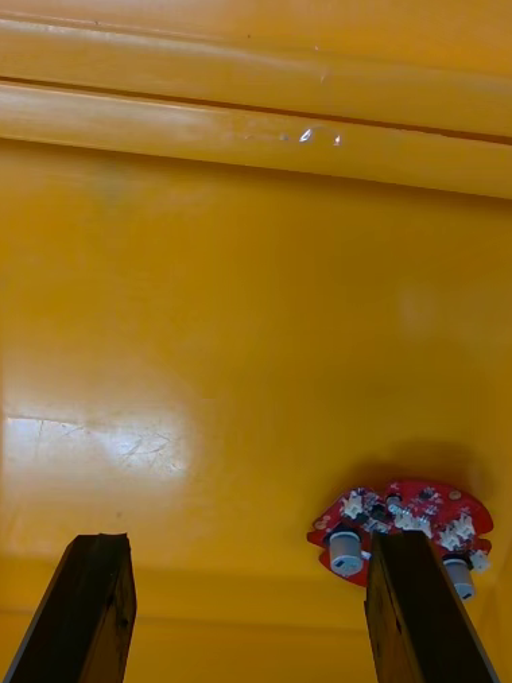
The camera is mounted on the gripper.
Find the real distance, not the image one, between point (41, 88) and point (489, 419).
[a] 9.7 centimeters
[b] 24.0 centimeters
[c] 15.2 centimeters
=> b
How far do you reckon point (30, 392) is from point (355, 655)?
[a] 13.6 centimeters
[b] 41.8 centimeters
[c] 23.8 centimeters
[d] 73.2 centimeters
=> c
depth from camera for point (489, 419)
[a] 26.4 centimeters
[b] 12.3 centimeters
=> a
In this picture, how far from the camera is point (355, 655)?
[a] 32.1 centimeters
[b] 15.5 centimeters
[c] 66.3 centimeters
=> a
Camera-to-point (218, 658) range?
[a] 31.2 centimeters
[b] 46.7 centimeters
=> a
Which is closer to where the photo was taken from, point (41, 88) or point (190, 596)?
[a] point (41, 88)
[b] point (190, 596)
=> a
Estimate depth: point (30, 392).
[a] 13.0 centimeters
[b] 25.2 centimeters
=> b
